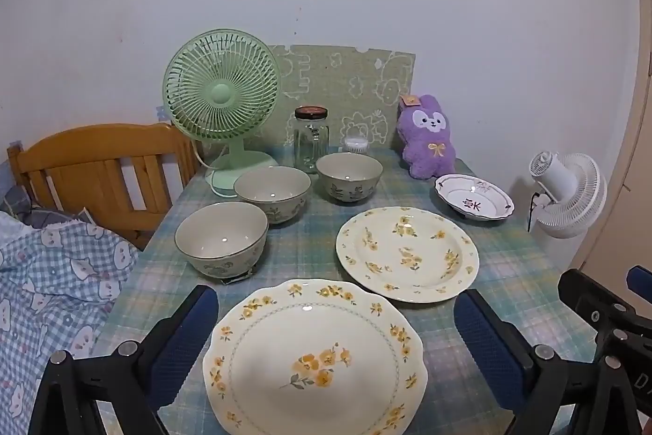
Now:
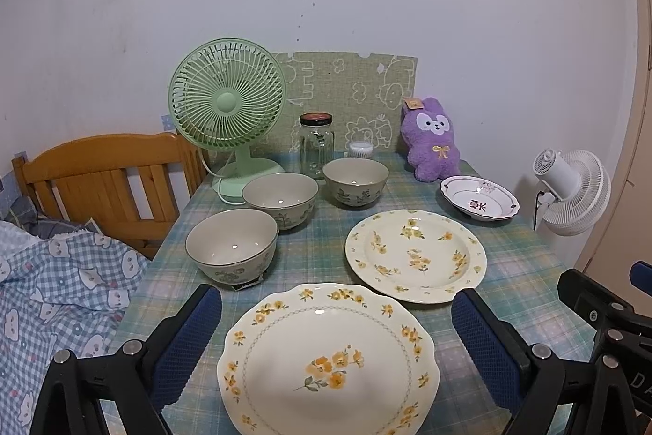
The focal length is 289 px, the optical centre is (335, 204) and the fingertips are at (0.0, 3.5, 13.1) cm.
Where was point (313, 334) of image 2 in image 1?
[301, 331]
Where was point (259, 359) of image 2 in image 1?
[246, 355]
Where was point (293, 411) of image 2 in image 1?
[278, 409]
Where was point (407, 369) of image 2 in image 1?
[395, 369]
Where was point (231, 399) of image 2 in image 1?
[216, 395]
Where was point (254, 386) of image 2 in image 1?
[240, 382]
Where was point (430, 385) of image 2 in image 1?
[418, 386]
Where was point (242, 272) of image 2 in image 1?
[231, 266]
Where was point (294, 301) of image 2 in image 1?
[282, 297]
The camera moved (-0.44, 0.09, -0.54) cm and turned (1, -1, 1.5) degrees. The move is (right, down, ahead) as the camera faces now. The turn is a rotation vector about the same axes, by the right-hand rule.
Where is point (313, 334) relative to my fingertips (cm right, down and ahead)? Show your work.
Same point in image 1: (301, 331)
Lens distortion: small
Without the rotation = (301, 331) rotated by (-1, 1, -1.5) degrees = (309, 338)
Parallax in x = 309 - 313 = -4 px, too small to triangulate
Estimated depth ≈ 30.3 cm
Right of the camera ≈ -2.4 cm
Down from the camera ≈ 14.7 cm
Offset = (right, down, depth) - fingertips = (-2.4, 14.7, 30.3) - (0.0, 3.5, 13.1) = (-2.4, 11.2, 17.2) cm
Is that point where the fingertips would close? no
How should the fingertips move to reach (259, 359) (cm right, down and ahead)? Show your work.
Same point in image 1: (246, 355)
Lens distortion: too large to triangulate
Estimated depth ≈ 26.5 cm
Right of the camera ≈ -8.0 cm
Down from the camera ≈ 16.3 cm
Offset = (right, down, depth) - fingertips = (-8.0, 16.3, 26.5) - (0.0, 3.5, 13.1) = (-8.0, 12.8, 13.4) cm
Is that point where the fingertips would close? no
